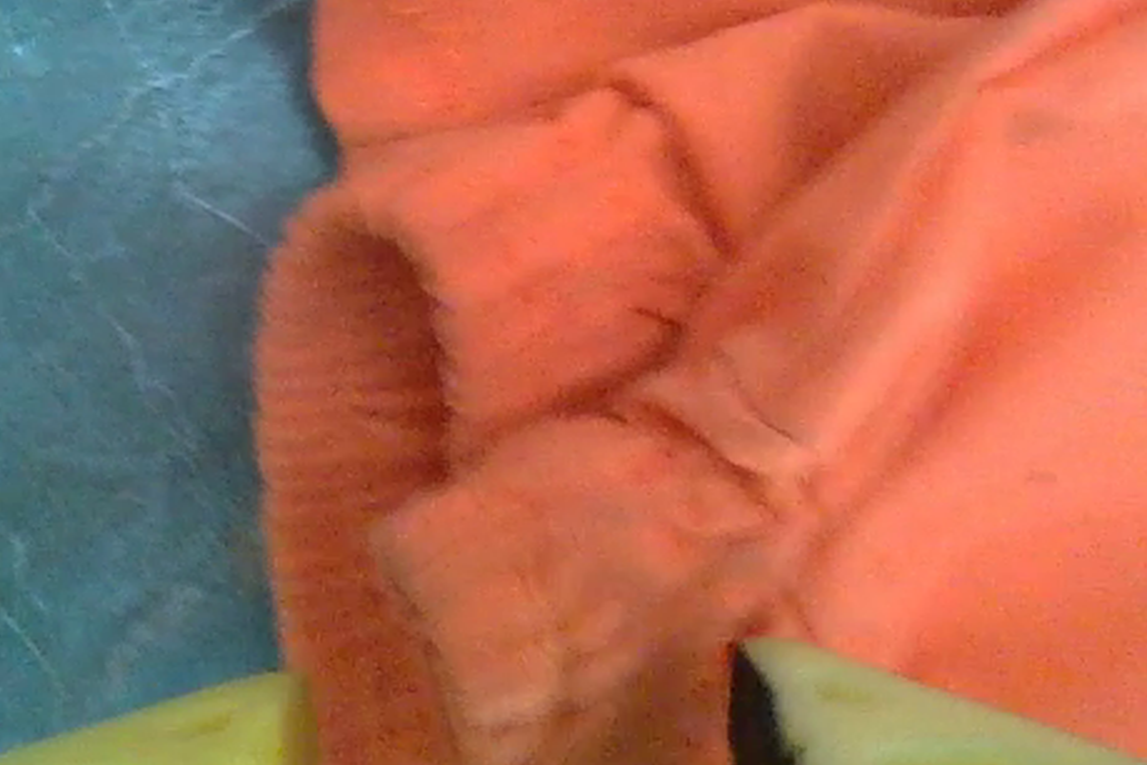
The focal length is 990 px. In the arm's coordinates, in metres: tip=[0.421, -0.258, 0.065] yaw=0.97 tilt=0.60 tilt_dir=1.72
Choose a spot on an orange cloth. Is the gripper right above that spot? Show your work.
Orange cloth: pixel (808, 251)
Where the gripper would land: (517, 693)
Offset right in the image ≈ 0.036 m
Offset up in the image ≈ 0.042 m
Image right, in the arm's axes = (cos(yaw), sin(yaw)) = (cos(0.97), sin(0.97)) = (0.565, 0.825)
Image up, in the arm's axes = (-sin(yaw), cos(yaw)) = (-0.825, 0.565)
Move = offset right × image right + offset up × image up = 0.036 × (0.565, 0.825) + 0.042 × (-0.825, 0.565) = (-0.014, 0.053) m
New position = tip + move = (0.421, -0.258) + (-0.014, 0.053) = (0.407, -0.205) m
Distance to move = √((-0.014)² + 0.053²) = 0.055 m
Lined up (within 0.02 m)? 0.055 ≥ 0.02, so no
